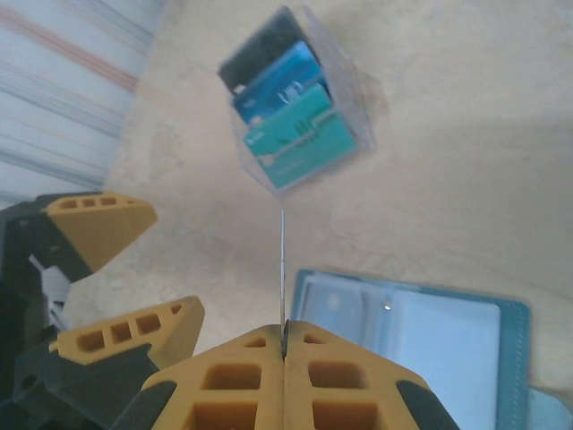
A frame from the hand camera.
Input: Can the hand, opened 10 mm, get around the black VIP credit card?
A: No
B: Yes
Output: A: No
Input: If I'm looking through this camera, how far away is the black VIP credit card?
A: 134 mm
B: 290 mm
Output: B: 290 mm
